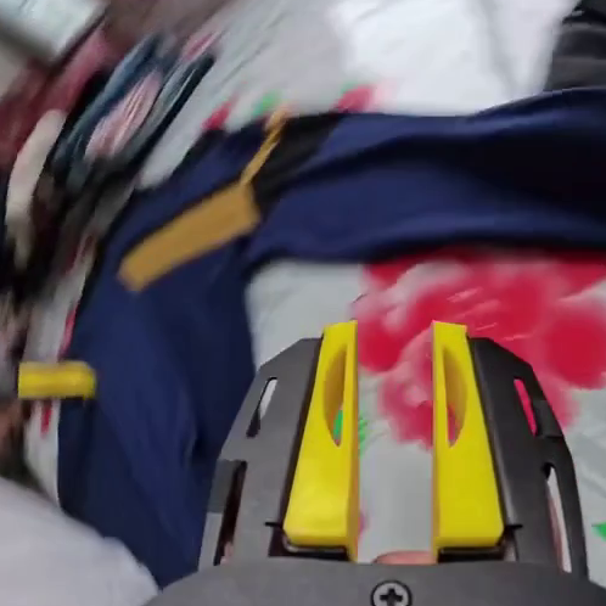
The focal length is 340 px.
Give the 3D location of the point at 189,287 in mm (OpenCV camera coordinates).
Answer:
(-132, -19, 390)

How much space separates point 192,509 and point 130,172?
0.735 m

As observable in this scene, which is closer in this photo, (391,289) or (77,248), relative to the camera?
(391,289)

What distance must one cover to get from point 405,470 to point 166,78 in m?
0.899

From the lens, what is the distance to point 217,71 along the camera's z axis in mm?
700

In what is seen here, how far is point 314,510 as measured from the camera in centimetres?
6.1

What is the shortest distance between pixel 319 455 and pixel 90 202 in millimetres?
1063

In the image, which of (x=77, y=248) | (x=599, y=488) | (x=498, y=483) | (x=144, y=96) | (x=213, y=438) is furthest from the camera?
(x=77, y=248)

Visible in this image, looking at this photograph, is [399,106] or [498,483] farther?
[399,106]

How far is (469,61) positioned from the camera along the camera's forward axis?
28.2 centimetres

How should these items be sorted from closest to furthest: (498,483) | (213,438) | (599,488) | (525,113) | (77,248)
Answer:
(498,483) → (599,488) → (525,113) → (213,438) → (77,248)

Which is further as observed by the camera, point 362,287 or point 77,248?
point 77,248

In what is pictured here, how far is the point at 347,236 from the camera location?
11.08 inches

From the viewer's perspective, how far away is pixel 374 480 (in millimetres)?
200

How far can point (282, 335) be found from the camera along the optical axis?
11.35 inches

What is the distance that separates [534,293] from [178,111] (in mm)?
837

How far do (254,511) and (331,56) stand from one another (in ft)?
1.800

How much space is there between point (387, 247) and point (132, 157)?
68.8cm

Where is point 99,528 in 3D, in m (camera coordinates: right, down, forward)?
(-0.305, 0.298, 0.375)

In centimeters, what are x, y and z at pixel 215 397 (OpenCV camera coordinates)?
(-8.3, 8.5, 30.7)

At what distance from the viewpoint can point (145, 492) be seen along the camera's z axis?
0.330 m

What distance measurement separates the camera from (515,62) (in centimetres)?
24.9

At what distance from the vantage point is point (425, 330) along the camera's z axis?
0.215m
